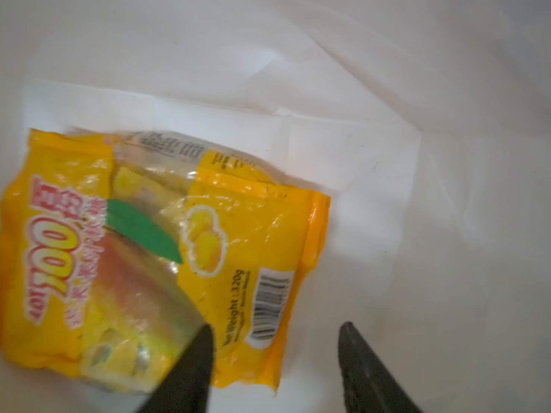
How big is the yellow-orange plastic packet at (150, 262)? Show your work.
Real size ≈ 18.1 cm
Endpoints: (1, 225), (294, 298)
Size in pixels = √((294 - 1)² + (298 - 225)²) = 302 px
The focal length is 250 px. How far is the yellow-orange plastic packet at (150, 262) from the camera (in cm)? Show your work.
Distance = focal length × real size / size in pixels = 250 × 18.1 / 302 = 15.0 cm
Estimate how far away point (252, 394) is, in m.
0.172
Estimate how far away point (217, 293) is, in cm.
14.4
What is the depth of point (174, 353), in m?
0.143
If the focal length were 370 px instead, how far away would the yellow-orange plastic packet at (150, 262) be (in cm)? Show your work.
Distance = focal length × real size / size in pixels = 370 × 18.1 / 302 = 22.2 cm
